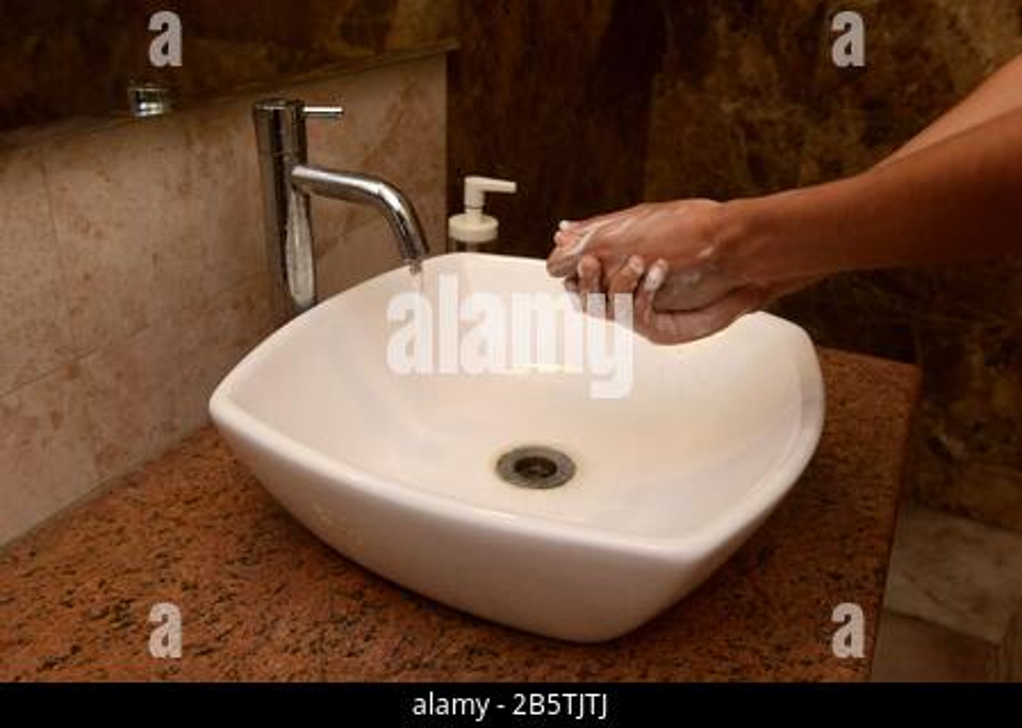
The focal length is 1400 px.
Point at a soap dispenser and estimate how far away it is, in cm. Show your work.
Position in the image: (474, 217)
Opposite edges: (463, 249), (490, 178)
Size in pixels = √((490 - 463)² + (249 - 178)²) = 76 px
Real size ≈ 5.9 cm
Distance from the camera = focal length × real size / size in pixels = 1400 × 5.9 / 76 = 108.7 cm
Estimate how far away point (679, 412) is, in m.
0.99
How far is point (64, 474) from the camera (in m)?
0.90
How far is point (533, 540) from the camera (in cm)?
74.2
